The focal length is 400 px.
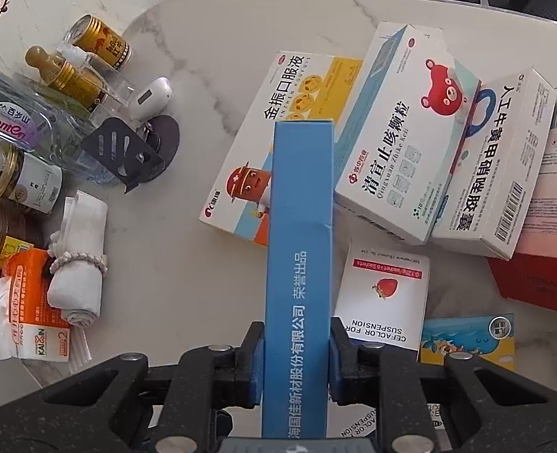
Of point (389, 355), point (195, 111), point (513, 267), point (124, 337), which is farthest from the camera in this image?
point (195, 111)

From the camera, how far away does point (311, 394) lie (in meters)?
0.113

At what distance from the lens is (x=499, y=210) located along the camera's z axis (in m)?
0.208

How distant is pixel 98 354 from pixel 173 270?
14.0 cm

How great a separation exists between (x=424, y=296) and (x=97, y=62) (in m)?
0.432

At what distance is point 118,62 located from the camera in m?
0.522

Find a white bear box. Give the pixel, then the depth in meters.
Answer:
[405,136], 0.250 meters

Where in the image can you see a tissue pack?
[34,314]

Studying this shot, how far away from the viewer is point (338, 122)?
0.325m

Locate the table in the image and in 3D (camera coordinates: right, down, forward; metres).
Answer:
(163, 271), at (-0.116, 0.045, 0.394)

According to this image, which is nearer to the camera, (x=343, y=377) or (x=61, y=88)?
(x=343, y=377)

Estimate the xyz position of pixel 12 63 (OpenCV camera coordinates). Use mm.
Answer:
(-372, -228, 439)

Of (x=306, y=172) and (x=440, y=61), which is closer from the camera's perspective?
(x=306, y=172)

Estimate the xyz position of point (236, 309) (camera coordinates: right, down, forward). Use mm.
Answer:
(-37, 73, 347)

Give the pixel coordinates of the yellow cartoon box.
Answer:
(292,115)

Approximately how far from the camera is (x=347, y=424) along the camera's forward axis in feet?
0.902

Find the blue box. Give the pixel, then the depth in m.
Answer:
(300, 271), 0.124 m

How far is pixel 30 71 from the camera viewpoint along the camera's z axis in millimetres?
464

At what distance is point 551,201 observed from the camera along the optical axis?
205 mm

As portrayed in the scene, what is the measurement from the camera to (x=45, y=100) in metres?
0.366

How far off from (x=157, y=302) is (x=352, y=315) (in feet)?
0.713

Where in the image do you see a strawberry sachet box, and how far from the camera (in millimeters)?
[387,298], 253 millimeters

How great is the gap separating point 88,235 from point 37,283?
84 mm
